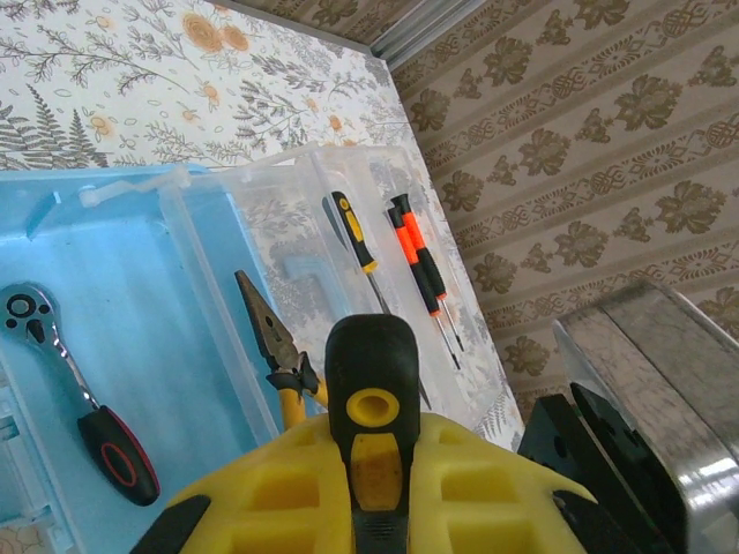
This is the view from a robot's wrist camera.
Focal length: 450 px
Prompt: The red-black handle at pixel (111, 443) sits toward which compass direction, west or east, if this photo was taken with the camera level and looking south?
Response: east

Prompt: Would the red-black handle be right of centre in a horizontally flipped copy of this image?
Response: yes

